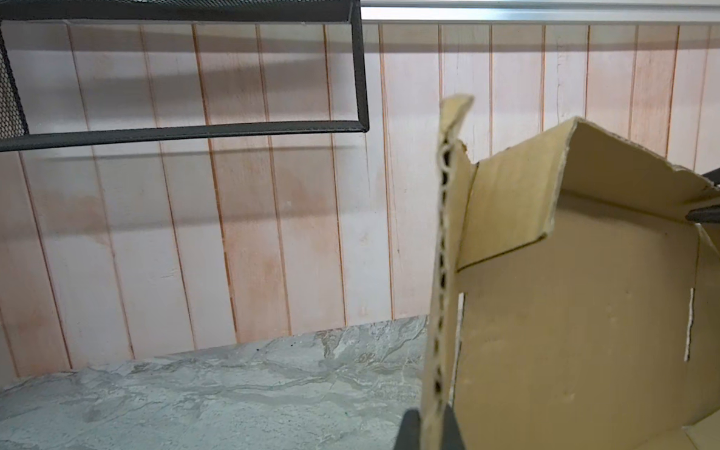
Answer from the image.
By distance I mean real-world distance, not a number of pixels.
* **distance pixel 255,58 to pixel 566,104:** 40.4 cm
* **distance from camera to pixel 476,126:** 52.1 cm
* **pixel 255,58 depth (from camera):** 48.7 cm
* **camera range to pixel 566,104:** 51.9 cm
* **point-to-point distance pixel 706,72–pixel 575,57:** 22.0 cm
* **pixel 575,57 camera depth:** 50.4 cm
